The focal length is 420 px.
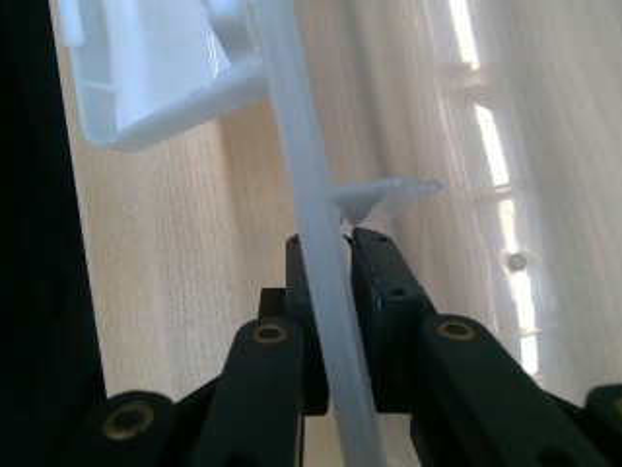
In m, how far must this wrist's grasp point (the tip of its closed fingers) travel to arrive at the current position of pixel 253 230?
0.053

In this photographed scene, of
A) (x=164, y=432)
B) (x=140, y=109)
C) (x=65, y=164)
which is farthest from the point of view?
(x=65, y=164)

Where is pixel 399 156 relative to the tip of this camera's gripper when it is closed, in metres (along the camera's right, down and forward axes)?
(0.027, -0.038, 0.048)

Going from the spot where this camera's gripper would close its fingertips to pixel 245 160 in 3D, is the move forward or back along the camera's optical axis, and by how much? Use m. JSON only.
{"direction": "forward", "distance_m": 0.047}

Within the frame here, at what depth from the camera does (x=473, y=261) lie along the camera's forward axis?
15.7cm

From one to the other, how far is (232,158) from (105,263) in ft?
0.201

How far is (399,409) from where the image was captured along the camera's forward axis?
79mm

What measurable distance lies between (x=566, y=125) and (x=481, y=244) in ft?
0.186

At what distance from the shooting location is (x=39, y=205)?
203 mm

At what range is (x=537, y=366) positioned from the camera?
0.506 ft

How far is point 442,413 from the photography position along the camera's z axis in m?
0.067

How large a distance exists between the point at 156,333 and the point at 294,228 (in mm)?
64

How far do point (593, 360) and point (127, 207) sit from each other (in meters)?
0.181

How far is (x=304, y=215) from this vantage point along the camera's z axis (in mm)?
54

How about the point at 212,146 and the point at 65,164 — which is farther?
the point at 65,164

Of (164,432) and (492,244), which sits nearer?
(164,432)

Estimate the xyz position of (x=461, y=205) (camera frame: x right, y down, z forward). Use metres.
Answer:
(0.056, -0.010, 0.159)

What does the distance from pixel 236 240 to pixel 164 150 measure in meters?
0.044

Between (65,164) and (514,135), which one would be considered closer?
(514,135)

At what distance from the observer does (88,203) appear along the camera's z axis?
0.515ft

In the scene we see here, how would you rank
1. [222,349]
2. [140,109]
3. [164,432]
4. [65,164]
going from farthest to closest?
[65,164]
[222,349]
[140,109]
[164,432]

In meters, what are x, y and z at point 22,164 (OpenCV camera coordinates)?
(-0.142, -0.034, 0.203)

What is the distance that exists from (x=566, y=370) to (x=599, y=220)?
57 millimetres

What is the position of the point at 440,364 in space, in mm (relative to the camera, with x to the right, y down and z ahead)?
(19, 20, 64)

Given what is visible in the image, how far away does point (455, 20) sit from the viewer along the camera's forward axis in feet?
0.543

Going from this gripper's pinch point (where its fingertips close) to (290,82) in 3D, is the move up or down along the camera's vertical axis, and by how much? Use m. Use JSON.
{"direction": "up", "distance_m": 0.031}

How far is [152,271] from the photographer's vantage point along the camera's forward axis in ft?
0.509
